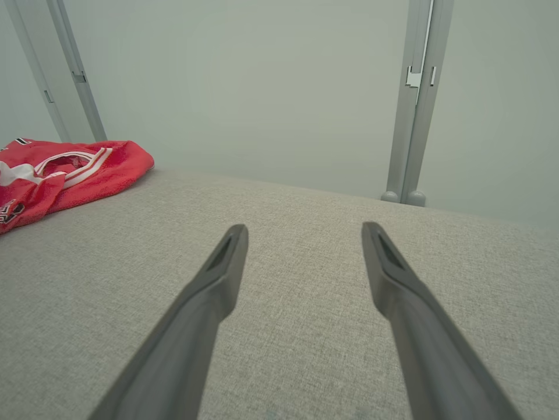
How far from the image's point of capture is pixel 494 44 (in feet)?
1.446

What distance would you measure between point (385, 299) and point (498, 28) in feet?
1.885

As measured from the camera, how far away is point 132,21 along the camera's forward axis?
716mm

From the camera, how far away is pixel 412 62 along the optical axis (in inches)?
19.73

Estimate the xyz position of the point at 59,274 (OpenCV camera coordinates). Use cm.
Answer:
(-19.5, 5.7, 25.8)

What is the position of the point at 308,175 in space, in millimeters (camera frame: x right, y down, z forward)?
(74, -85, 699)

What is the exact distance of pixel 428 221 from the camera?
0.304m

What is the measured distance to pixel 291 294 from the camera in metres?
0.216

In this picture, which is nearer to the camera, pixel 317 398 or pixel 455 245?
pixel 317 398

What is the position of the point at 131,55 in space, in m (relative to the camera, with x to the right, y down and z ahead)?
(-0.393, -0.411, 0.766)

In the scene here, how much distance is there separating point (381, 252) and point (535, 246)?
27.2 centimetres

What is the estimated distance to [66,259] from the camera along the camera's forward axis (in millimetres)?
276

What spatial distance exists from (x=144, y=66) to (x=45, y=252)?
0.650m

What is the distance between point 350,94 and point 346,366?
1.746 feet

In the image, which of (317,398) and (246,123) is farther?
(246,123)

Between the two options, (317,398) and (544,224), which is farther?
(544,224)

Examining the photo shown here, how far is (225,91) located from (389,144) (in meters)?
0.404

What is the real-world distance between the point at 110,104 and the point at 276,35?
0.594m

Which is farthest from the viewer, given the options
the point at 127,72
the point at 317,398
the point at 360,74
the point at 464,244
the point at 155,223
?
the point at 127,72

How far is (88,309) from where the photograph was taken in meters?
0.221

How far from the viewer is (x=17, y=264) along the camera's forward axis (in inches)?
10.85

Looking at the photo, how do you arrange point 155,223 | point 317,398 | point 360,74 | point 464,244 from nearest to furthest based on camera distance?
point 317,398, point 464,244, point 155,223, point 360,74

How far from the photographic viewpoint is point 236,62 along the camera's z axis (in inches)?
25.46
